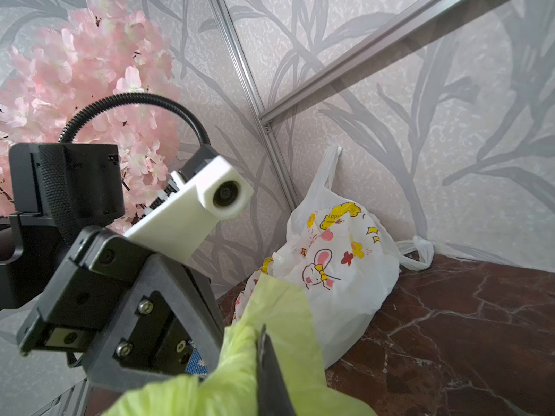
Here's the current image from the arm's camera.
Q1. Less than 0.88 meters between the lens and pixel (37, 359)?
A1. yes

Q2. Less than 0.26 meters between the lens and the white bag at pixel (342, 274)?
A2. no

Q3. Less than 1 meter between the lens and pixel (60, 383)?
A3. yes

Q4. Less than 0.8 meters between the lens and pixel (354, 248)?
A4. yes

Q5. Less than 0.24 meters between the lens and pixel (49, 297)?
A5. yes

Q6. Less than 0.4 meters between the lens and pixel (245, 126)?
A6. no

